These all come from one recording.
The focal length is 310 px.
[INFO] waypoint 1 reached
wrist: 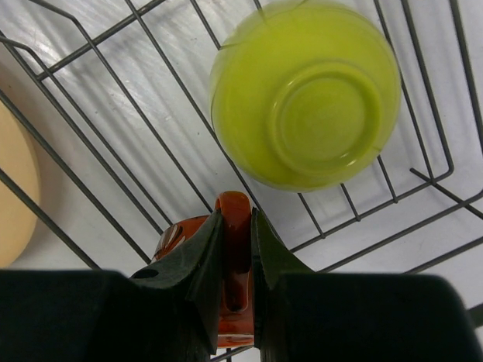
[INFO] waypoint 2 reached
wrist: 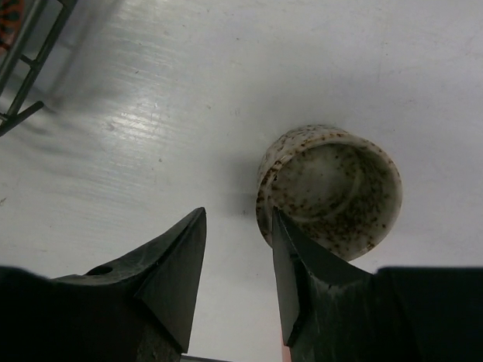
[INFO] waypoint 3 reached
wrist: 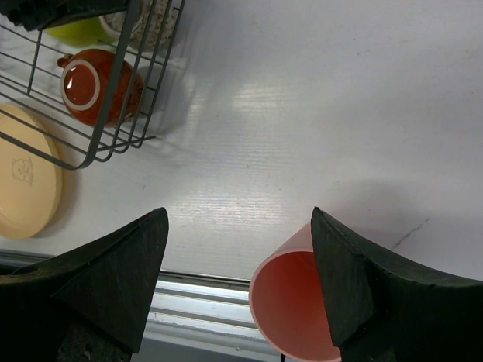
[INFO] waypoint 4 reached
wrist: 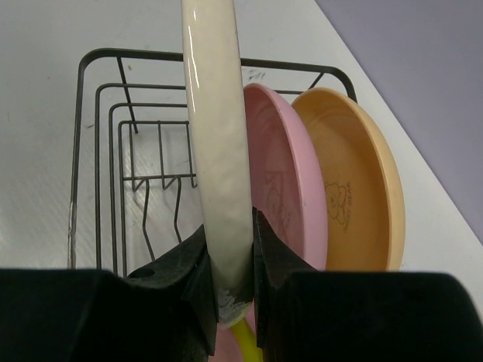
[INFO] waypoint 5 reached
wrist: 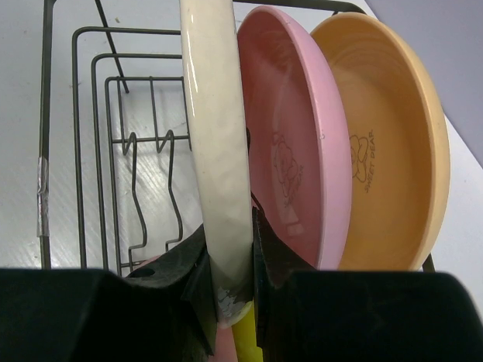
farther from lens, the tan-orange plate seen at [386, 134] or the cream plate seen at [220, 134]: the tan-orange plate
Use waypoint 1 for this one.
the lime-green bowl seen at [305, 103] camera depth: 0.131 metres
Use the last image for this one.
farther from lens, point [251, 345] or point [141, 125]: point [141, 125]
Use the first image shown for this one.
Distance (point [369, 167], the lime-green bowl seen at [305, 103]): 0.130 metres
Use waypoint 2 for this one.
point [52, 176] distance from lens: 0.179 metres
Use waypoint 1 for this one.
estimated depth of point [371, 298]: 0.031 metres
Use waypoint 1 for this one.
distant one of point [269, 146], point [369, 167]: point [369, 167]
